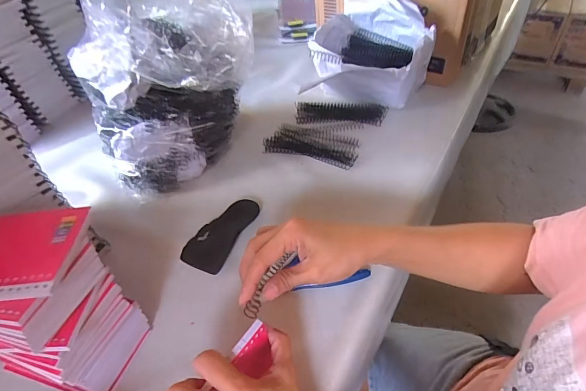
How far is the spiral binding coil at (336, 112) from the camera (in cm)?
64.2
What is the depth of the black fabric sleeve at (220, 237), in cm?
47.4
